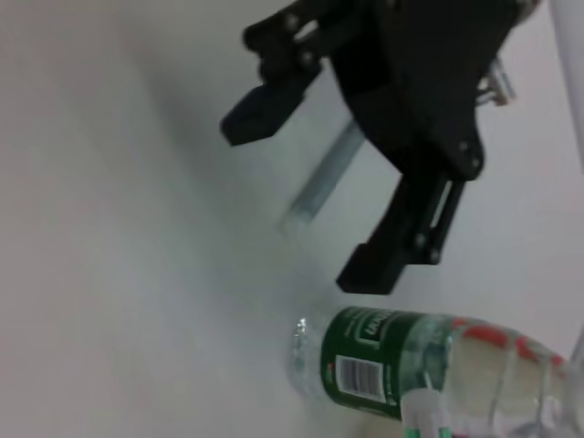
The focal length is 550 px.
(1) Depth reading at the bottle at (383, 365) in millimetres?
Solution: 283
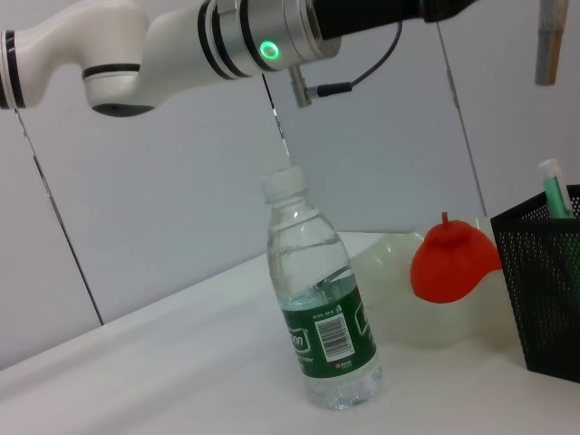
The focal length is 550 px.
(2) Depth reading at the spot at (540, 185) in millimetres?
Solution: 615
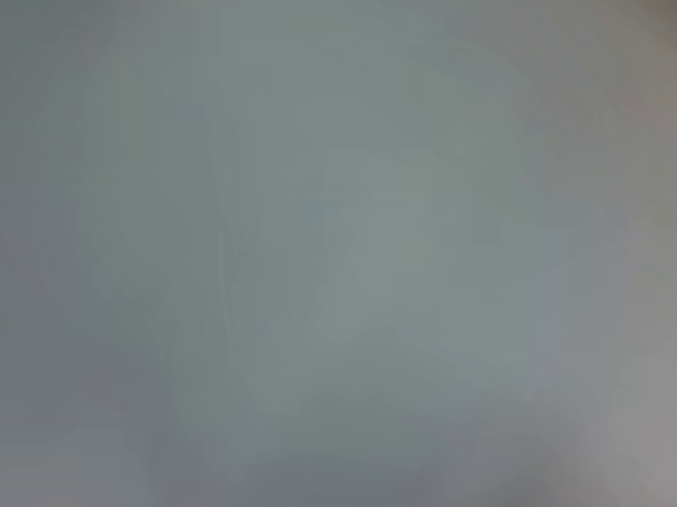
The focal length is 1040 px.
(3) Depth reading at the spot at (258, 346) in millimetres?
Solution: 215
